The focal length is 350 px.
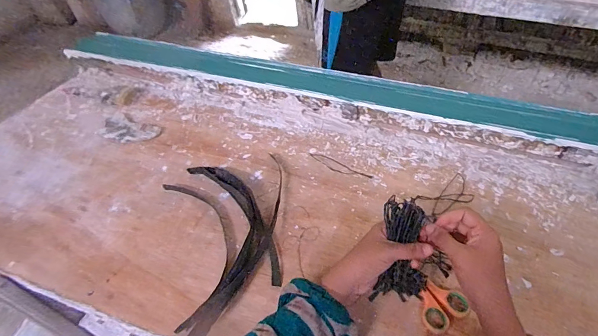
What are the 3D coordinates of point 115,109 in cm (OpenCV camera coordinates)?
(-39.0, -12.6, 80.3)

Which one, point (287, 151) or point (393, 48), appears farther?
point (393, 48)

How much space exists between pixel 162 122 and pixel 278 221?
0.37 metres

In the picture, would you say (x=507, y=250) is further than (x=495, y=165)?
No

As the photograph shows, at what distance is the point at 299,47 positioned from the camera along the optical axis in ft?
8.99

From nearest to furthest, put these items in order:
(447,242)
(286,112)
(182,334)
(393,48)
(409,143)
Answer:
1. (447,242)
2. (182,334)
3. (409,143)
4. (286,112)
5. (393,48)

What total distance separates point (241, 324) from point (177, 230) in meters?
0.19

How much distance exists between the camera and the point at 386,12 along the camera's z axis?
43.14 inches

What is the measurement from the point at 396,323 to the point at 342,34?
37.19 inches

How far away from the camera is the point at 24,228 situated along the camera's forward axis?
0.60 meters

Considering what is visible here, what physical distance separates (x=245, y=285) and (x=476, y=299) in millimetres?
295

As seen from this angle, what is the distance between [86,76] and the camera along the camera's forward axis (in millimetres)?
933

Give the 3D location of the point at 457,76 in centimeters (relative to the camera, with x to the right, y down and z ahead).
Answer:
(106.9, -61.9, 221.4)

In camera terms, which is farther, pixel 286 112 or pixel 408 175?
pixel 286 112

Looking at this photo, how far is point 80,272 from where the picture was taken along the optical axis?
533 millimetres

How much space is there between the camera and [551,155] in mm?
571

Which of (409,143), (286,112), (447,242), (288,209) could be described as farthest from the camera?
(286,112)

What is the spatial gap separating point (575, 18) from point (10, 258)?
162.7cm

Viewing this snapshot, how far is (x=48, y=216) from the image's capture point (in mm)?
617

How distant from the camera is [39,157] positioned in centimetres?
71.5

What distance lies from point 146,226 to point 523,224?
0.59 m

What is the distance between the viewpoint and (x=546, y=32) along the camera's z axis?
1.99 metres

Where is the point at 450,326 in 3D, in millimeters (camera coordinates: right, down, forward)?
(188, 197, 410)
